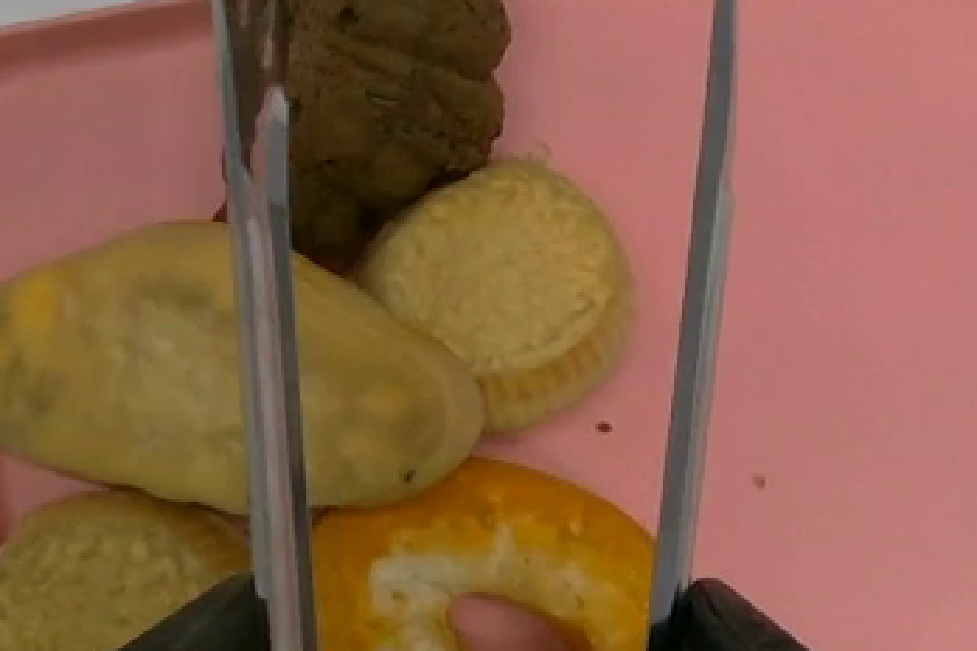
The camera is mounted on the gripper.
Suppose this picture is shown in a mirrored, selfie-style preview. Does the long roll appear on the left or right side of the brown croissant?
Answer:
Right
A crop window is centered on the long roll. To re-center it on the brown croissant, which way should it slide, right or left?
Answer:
Right
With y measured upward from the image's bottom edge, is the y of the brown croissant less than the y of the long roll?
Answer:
No
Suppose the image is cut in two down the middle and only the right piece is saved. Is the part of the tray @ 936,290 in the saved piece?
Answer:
Yes
